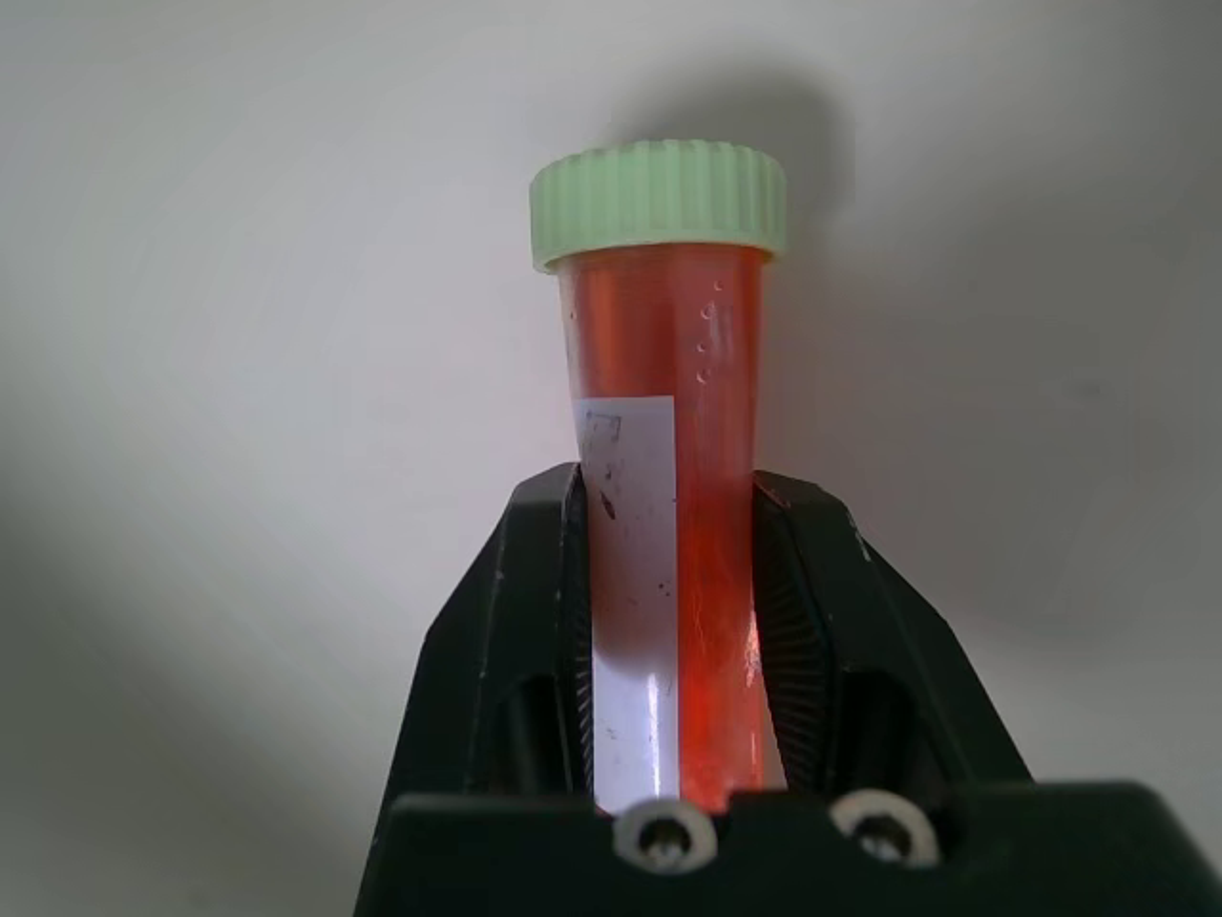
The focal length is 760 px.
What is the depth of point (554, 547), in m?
0.076
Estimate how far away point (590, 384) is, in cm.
8.9
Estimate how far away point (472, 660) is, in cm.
6.6
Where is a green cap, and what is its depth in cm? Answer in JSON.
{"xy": [652, 191], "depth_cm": 7.9}
